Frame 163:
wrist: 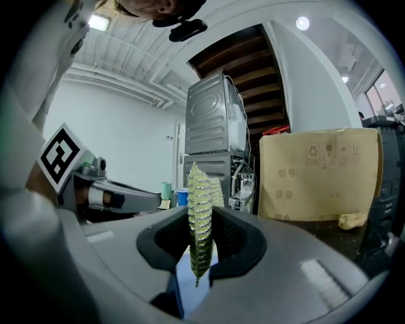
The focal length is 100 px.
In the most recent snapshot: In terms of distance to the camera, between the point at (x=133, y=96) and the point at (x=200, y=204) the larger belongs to the point at (x=133, y=96).
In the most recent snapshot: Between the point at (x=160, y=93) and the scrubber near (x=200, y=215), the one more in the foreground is the scrubber near (x=200, y=215).
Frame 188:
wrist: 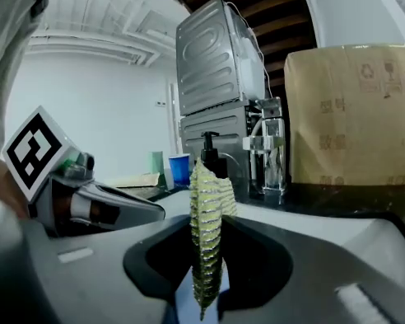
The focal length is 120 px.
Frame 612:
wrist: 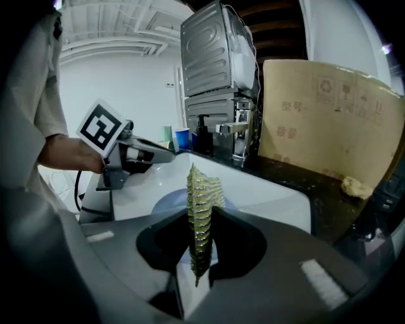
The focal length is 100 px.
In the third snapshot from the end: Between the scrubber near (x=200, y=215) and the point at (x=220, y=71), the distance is 1.12 meters.
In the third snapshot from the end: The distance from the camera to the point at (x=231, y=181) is 0.65 meters.
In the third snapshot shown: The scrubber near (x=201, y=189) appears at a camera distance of 0.09 meters.
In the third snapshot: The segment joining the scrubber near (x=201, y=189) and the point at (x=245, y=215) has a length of 0.04 meters.
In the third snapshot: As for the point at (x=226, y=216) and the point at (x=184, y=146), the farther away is the point at (x=184, y=146).
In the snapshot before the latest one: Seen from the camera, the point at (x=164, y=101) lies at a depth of 2.29 meters.
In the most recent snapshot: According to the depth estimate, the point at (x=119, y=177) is 0.15 meters from the camera.
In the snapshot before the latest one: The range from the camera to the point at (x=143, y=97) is 1.98 meters.
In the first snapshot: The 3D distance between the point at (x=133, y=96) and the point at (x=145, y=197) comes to 2.49 meters.
